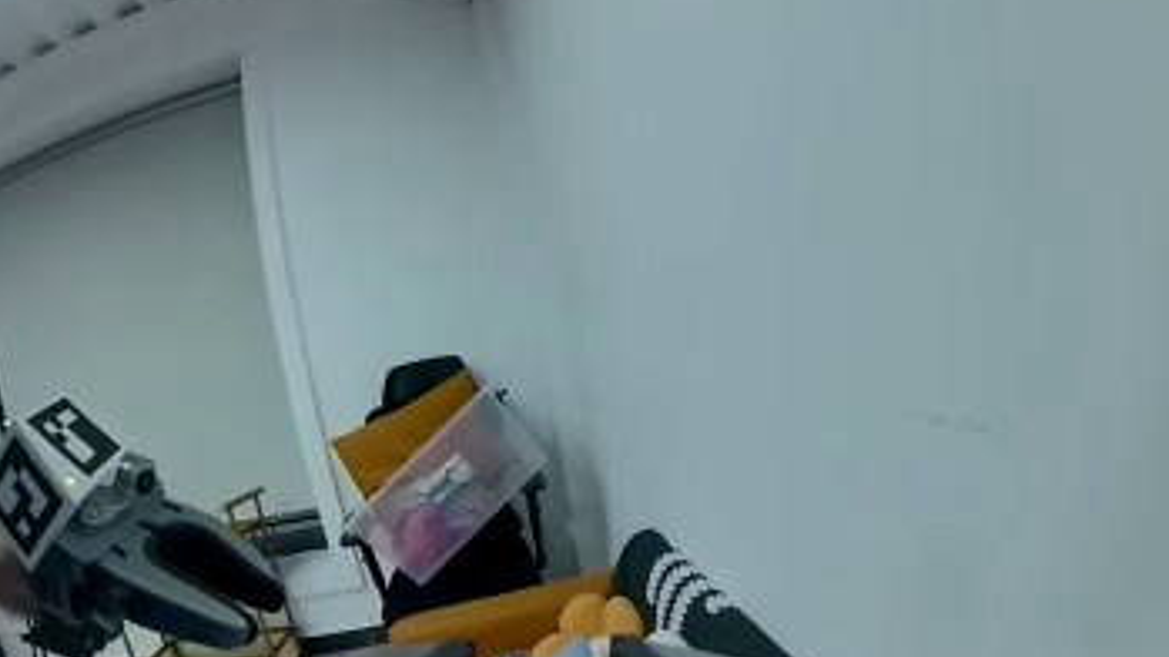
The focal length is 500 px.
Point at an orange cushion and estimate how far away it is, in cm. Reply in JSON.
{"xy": [370, 450], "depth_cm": 169.5}
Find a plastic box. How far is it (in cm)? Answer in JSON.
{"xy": [480, 457], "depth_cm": 151.3}
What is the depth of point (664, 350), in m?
0.942
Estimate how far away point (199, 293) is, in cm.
196.1
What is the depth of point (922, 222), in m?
0.334
